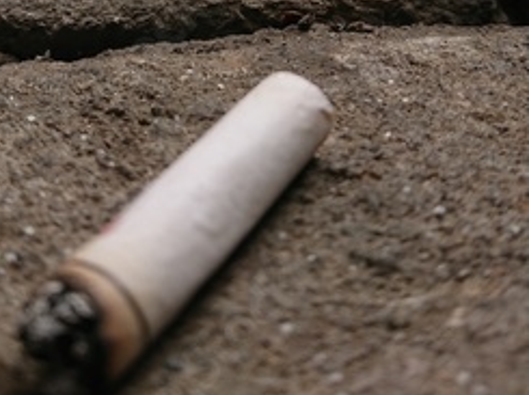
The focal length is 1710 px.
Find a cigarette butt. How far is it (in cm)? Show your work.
Pixel: (171, 238)
Opposite edges: (50, 368), (314, 87)
Size in the image = sqrt((314 - 50)^2 + (368 - 87)^2) = 386 px
Physical size ≈ 2.2 cm
Distance from the camera = focal length * physical size / size in the image = 1710 * 2.2 / 386 = 9.7 cm
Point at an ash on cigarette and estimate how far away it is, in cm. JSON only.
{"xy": [65, 344], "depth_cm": 9.6}
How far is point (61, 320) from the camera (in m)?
0.10
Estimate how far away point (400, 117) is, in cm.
11.0
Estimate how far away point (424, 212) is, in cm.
10.4
